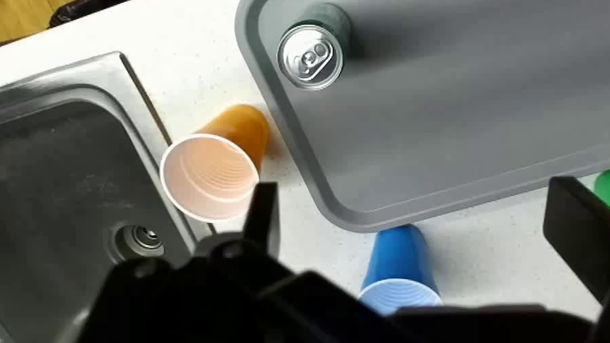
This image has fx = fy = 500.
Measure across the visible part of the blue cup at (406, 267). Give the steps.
Physical size ≈ 6.8 cm
Edge pixels: (365, 276), (429, 263)
Size in pixels = √((429 - 365)² + (276 - 263)²) = 65 px
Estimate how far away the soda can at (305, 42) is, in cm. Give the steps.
Physical size ≈ 5.2 cm
Edge pixels: (282, 36), (345, 54)
Size in pixels = √((345 - 282)² + (54 - 36)²) = 66 px
Depth = focal length × physical size / size in pixels = 500 × 5.2 / 66 = 39.4 cm
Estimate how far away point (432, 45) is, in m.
0.486
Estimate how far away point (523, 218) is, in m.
0.562
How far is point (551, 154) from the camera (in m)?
0.520
